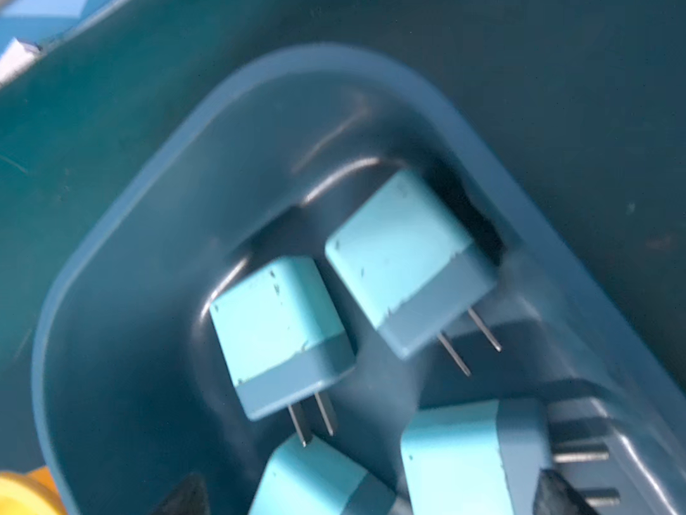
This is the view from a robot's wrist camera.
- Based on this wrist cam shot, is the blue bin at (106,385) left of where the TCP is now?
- yes
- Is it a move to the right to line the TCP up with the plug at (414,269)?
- yes
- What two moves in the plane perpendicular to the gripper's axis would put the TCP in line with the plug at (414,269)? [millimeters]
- It's 11mm to the right and 28mm up.
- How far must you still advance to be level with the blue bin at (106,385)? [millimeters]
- 59mm.
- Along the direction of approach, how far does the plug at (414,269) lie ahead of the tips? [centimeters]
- The plug at (414,269): 5.5cm.
